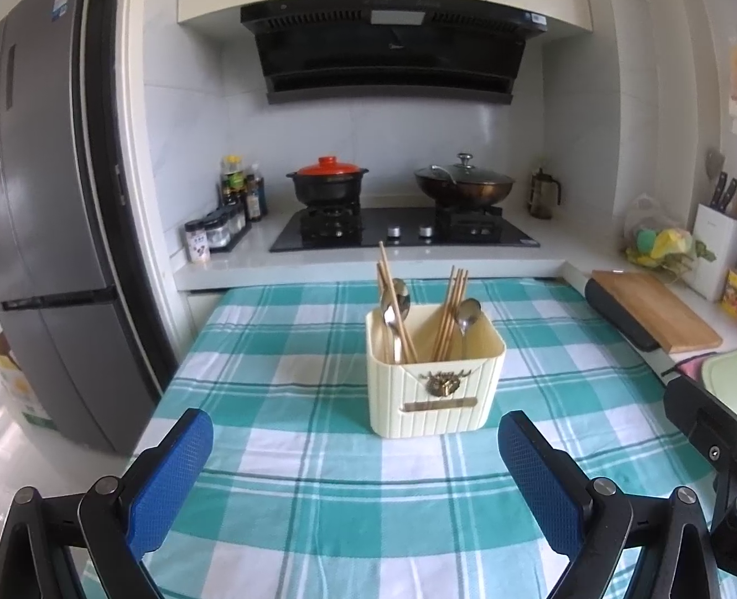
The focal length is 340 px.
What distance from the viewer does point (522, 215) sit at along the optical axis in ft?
3.952

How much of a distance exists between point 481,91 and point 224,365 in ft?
3.878

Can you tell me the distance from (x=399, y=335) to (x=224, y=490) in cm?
30.0

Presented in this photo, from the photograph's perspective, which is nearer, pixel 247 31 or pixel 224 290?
pixel 224 290

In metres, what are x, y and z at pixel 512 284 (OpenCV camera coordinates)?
(0.355, -0.040, 0.791)

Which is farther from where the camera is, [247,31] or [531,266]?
[247,31]

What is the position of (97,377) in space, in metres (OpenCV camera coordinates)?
(-0.918, 0.256, 0.871)

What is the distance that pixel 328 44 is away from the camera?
861 mm

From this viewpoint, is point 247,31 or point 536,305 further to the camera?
point 247,31

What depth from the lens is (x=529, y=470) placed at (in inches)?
3.33

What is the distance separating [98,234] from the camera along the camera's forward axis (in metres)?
0.654

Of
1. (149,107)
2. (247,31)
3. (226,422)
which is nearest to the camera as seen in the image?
(226,422)

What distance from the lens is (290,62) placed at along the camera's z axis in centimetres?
90.3

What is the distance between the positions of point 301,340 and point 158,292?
1.388ft

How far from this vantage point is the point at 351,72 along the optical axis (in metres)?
0.971

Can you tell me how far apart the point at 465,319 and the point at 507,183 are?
2.132 feet

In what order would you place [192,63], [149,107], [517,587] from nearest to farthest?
1. [517,587]
2. [149,107]
3. [192,63]

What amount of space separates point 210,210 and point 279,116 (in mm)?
447

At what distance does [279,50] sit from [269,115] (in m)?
0.301

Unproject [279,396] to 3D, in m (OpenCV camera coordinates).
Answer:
(-0.133, 0.145, 0.488)

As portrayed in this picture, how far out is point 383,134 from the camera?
1.182 metres

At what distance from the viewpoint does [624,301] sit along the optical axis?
1.884 feet

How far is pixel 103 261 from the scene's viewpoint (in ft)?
2.263
